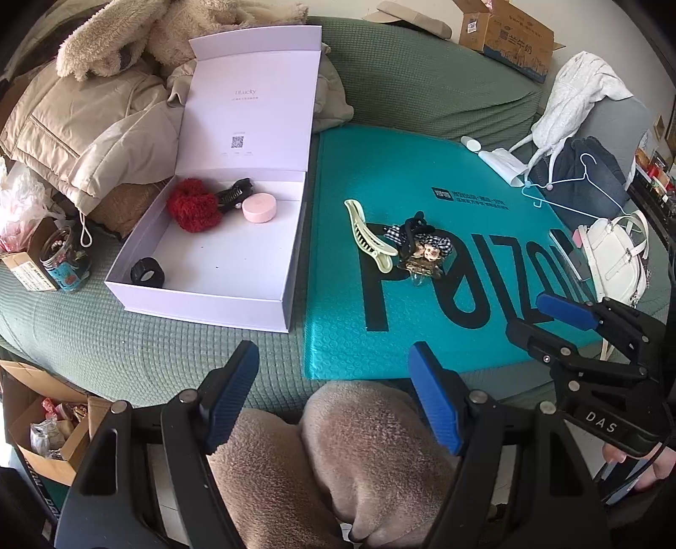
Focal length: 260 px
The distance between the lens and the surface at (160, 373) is 235 millimeters.
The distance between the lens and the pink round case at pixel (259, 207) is 357 millimeters.
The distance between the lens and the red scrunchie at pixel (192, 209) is 309 millimeters.
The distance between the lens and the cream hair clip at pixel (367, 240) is 335 millimeters.
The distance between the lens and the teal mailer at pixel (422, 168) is 517 millimeters.
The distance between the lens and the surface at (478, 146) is 601 millimeters.
